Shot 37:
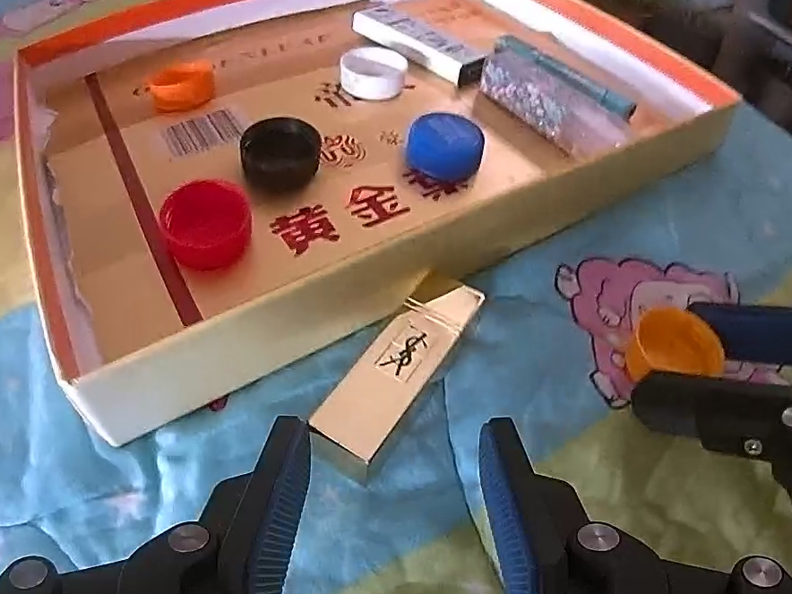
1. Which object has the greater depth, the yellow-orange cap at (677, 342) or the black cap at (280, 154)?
black cap
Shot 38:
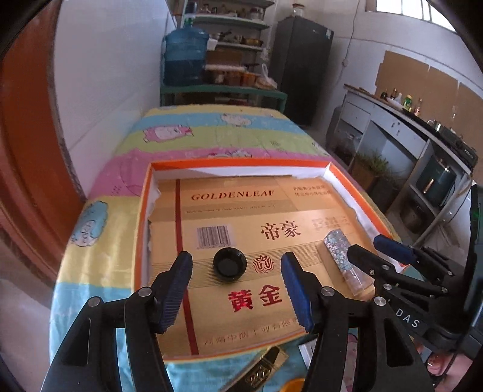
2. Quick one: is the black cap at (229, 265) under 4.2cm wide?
yes
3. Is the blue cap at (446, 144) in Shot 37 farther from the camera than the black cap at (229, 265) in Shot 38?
yes
